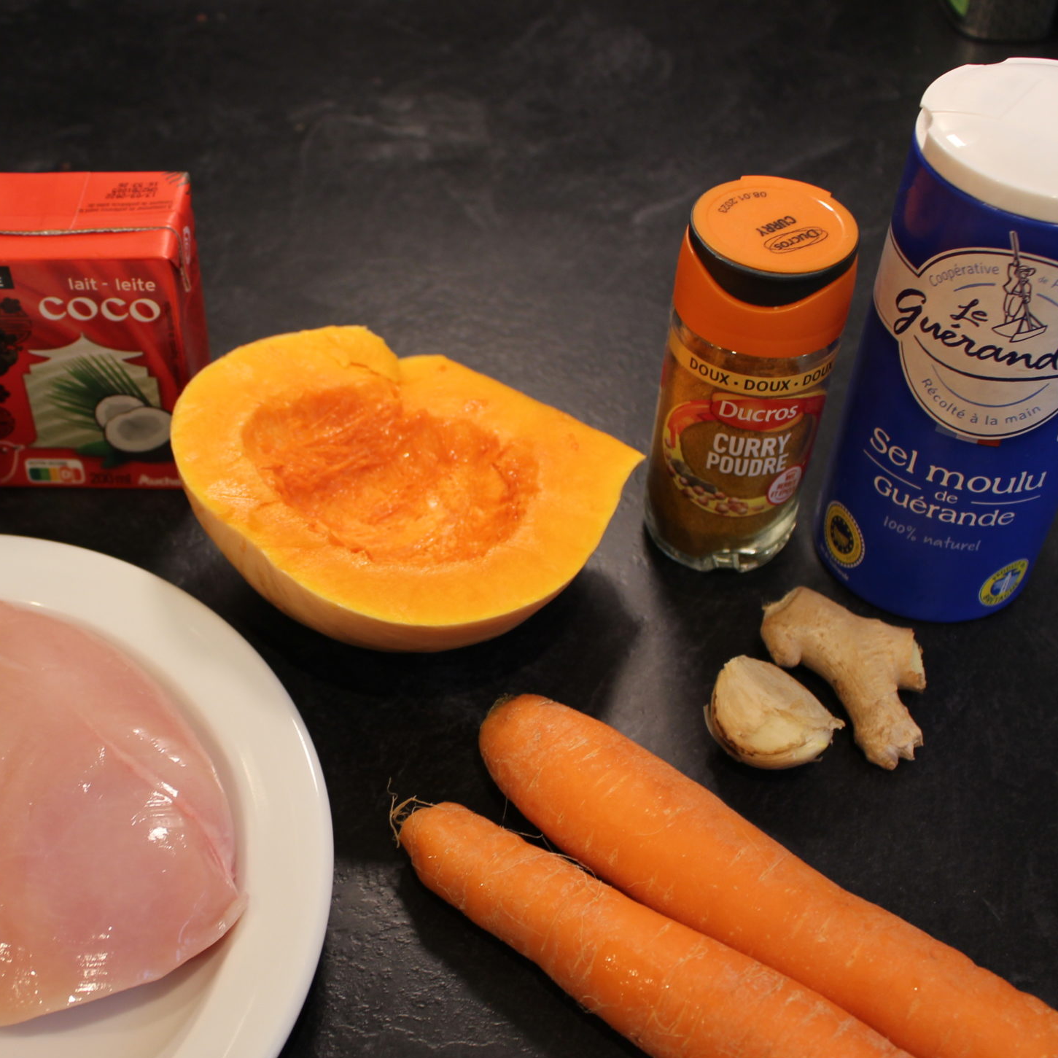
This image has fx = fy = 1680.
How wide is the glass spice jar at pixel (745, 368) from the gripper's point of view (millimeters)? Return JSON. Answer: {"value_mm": 47}
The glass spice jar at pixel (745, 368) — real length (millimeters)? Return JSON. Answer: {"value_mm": 114}
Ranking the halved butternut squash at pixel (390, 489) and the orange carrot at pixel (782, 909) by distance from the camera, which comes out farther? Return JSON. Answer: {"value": "halved butternut squash"}
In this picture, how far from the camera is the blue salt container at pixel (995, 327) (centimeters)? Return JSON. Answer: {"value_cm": 44.2}
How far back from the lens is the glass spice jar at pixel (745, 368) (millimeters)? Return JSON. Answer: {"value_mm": 476}
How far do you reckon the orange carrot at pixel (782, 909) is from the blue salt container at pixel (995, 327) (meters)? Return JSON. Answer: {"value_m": 0.163}
